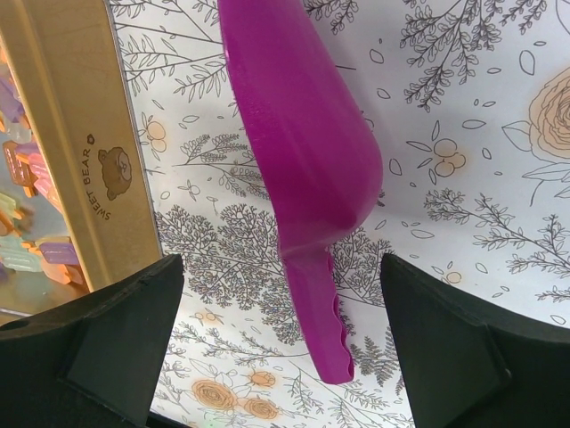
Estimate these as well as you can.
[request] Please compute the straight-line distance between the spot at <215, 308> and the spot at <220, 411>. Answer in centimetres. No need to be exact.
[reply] They're about 12 cm apart.
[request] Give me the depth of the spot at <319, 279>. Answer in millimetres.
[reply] 178 mm from the camera.
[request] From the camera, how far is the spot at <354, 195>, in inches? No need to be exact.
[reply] That's 5 in.
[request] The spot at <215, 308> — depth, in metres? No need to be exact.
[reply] Its depth is about 0.24 m.
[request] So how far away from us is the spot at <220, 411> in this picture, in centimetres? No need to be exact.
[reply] The spot at <220, 411> sits about 30 cm away.
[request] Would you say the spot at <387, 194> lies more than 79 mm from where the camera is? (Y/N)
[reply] Y.
